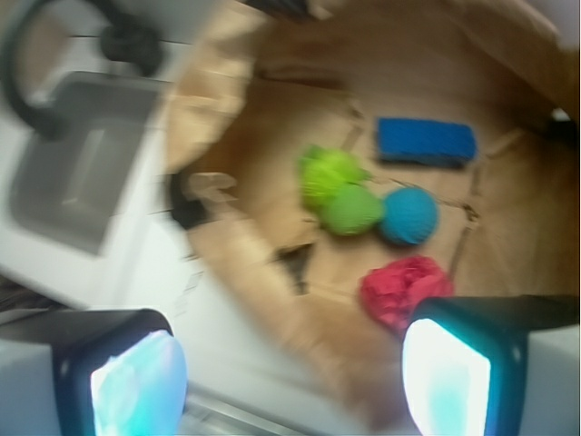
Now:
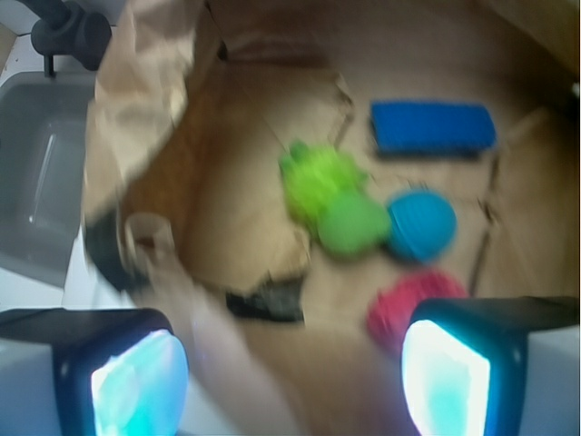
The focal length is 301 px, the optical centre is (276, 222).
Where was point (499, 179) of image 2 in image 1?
[480, 186]
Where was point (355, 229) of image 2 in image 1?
[355, 214]
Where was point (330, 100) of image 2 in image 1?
[342, 114]
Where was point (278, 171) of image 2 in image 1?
[296, 169]
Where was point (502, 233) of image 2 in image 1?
[480, 232]
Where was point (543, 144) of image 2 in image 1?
[519, 160]
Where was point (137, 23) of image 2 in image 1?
[209, 46]
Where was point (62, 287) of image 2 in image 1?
[102, 256]
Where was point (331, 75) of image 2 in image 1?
[344, 95]
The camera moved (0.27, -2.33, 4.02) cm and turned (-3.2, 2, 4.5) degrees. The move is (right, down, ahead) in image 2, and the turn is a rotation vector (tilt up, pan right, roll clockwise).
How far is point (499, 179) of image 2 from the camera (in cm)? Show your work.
In image 1: (480, 186)
Lens distortion: too large to triangulate
Depth ~ 17.5 cm
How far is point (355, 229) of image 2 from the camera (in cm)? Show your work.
In image 1: (355, 214)
Lens distortion: small
With the camera's turn undone = (355, 214) rotated by (3.2, -2, -4.5) degrees = (343, 192)
Parallax in y = 192 - 229 = -37 px
Pixels from centre = 192 - 222 = -30 px
Depth = (focal length * move down - pixels from centre * move ahead) / parallax = (301 * (-2.33) - (-30) * 4.02) / (-37) = (-701.33 - (-120.6)) / (-37) = -580.73 / (-37) = 15.7 cm
